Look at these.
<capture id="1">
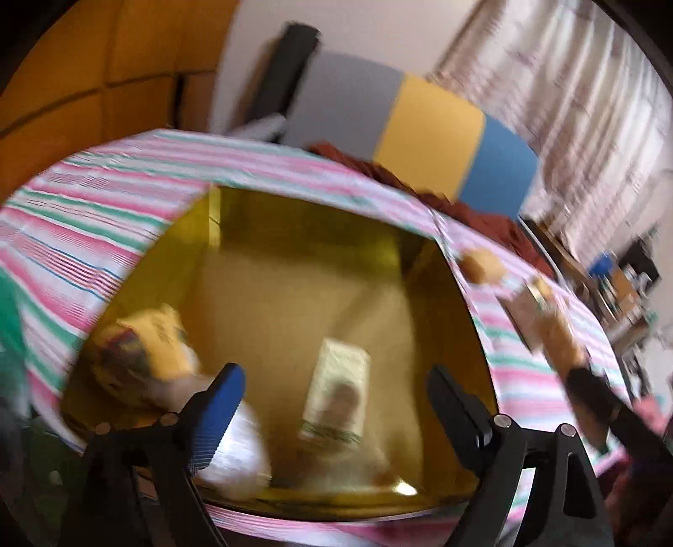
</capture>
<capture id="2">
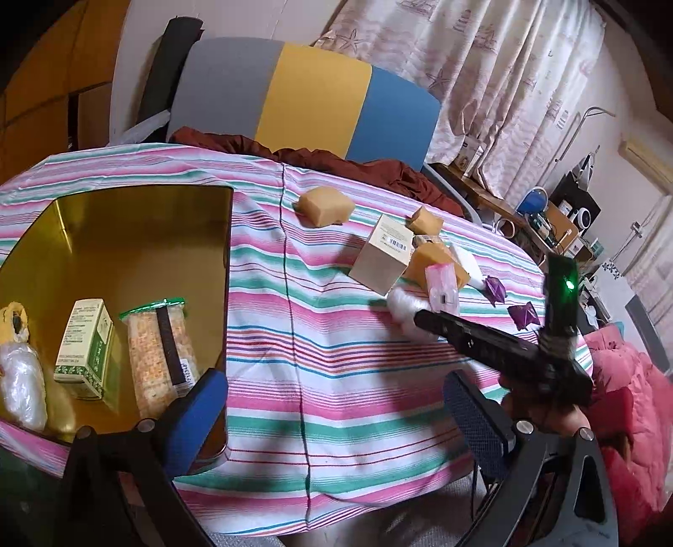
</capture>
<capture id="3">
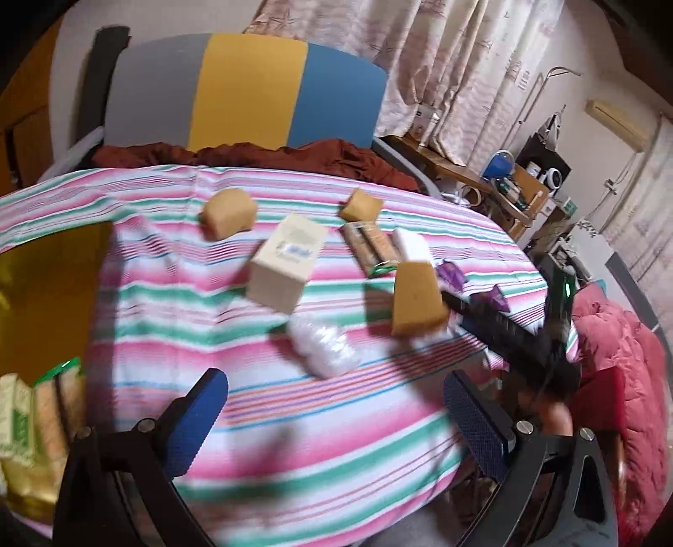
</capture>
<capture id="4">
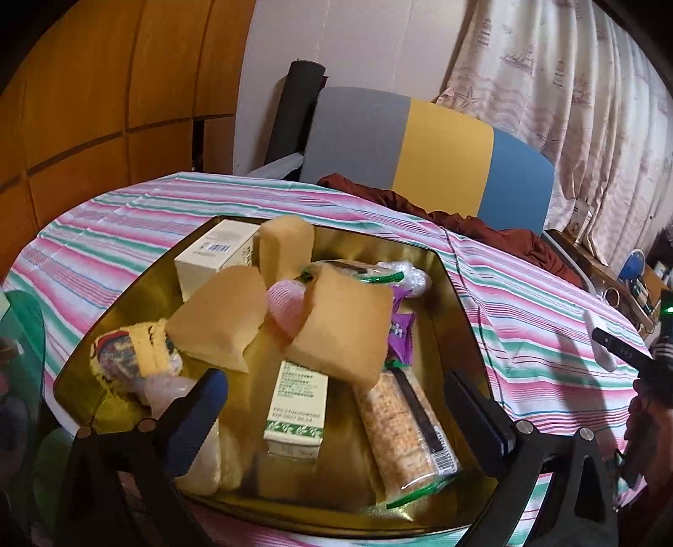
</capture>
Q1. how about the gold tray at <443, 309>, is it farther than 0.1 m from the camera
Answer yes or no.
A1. Yes.

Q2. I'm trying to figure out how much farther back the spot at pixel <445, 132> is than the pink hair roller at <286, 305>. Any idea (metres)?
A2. by 0.601 m

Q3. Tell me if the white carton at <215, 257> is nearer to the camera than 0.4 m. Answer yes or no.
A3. Yes.

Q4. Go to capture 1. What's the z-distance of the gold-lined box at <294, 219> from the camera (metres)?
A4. It's 0.287 m away.

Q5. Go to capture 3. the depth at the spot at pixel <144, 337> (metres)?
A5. The spot at pixel <144, 337> sits about 0.177 m away.

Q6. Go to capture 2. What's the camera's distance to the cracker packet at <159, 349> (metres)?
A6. The cracker packet at <159, 349> sits about 0.147 m away.

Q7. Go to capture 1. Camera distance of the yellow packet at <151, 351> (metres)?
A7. I'd say 0.118 m.

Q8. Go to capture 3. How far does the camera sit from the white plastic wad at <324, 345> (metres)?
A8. 0.204 m, roughly.

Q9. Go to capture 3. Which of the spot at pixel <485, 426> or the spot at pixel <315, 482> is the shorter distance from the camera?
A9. The spot at pixel <485, 426>.

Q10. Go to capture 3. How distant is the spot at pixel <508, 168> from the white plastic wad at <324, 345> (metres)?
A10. It's about 2.277 m.

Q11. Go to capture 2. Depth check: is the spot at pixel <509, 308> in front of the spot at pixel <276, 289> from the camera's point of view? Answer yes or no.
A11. No.

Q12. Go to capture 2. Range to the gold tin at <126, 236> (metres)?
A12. Roughly 0.234 m from the viewpoint.

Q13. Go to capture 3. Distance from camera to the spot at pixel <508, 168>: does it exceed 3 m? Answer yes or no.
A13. No.

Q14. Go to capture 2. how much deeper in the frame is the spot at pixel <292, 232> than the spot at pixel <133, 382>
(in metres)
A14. Roughly 0.203 m.

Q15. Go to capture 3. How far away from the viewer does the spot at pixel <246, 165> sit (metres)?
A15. 0.446 m or so.

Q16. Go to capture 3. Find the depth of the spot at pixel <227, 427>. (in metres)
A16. Estimated at 0.166 m.

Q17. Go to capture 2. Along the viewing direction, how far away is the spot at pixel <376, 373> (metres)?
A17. Roughly 0.226 m.

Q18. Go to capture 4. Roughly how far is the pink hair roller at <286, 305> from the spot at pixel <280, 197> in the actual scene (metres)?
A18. Approximately 0.350 m.

